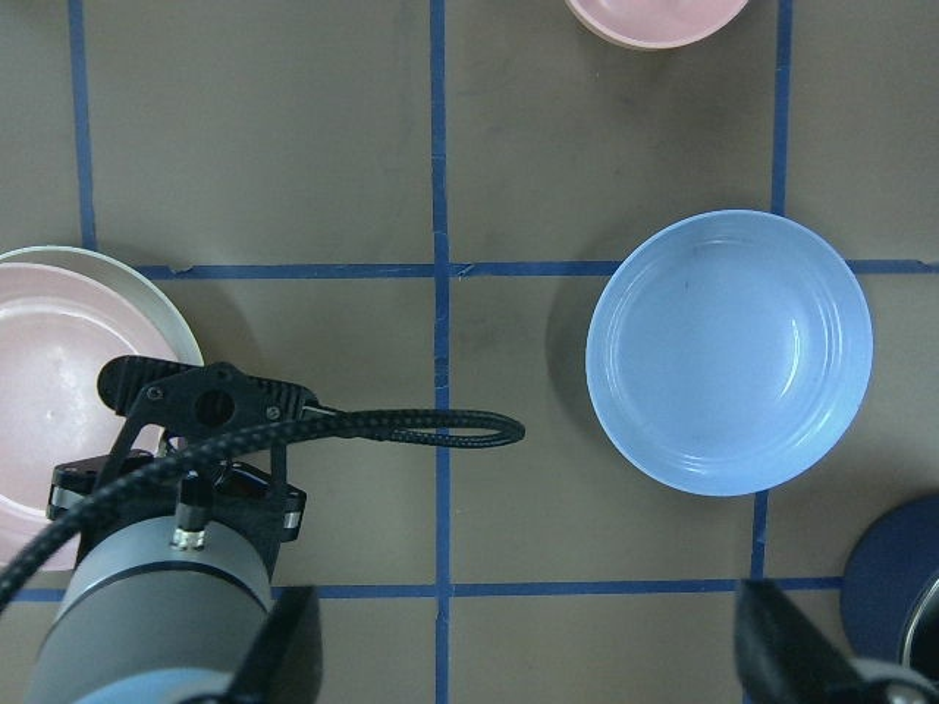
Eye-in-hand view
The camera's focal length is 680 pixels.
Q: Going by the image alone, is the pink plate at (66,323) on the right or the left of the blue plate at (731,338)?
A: left
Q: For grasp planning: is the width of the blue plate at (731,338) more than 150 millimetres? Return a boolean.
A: true
